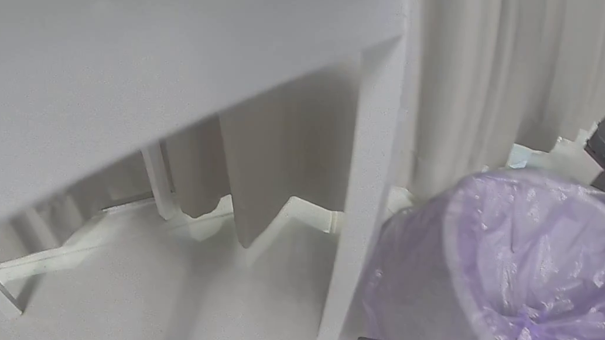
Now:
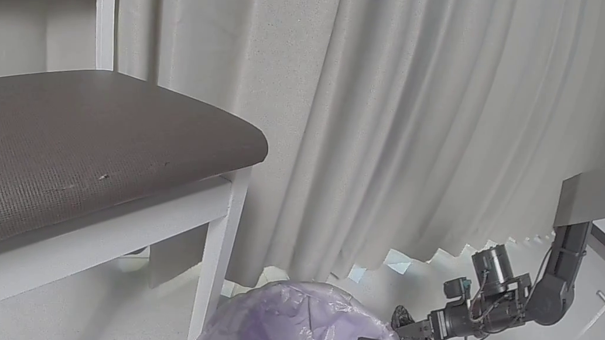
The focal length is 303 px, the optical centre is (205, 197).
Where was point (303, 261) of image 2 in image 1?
[433, 168]
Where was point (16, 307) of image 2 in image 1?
[74, 314]
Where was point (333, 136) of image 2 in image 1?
out of view
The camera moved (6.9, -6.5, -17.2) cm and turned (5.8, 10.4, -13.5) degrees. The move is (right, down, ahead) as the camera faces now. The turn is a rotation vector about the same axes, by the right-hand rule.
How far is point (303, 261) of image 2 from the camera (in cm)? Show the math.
Same point in image 1: (433, 168)
Lens distortion: too large to triangulate
Depth by eye ≈ 65.4 cm
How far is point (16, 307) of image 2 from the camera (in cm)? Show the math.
Same point in image 1: (74, 314)
Lens distortion: too large to triangulate
Depth by eye ≈ 54.3 cm
